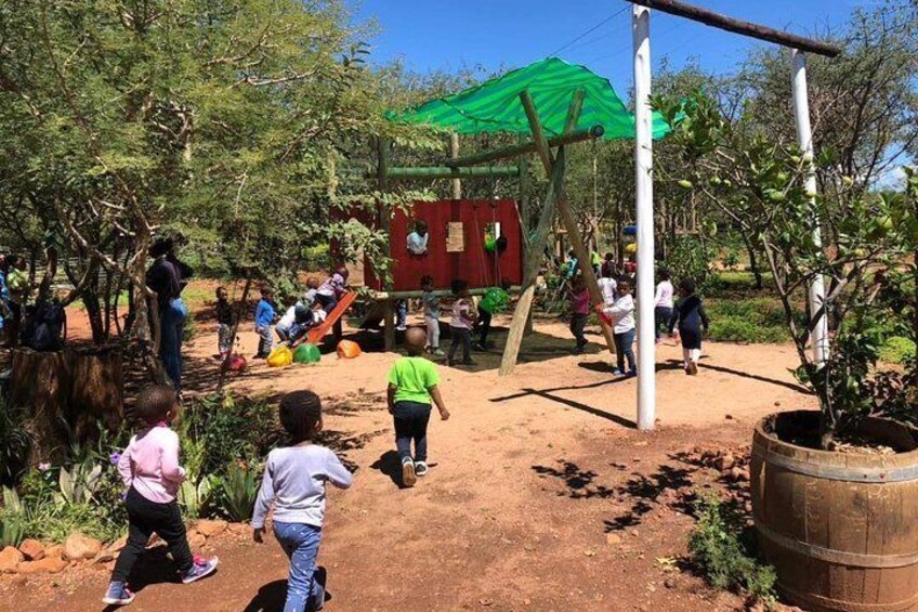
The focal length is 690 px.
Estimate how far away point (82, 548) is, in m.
4.133
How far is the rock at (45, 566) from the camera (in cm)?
398.4
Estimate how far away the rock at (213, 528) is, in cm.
447.3
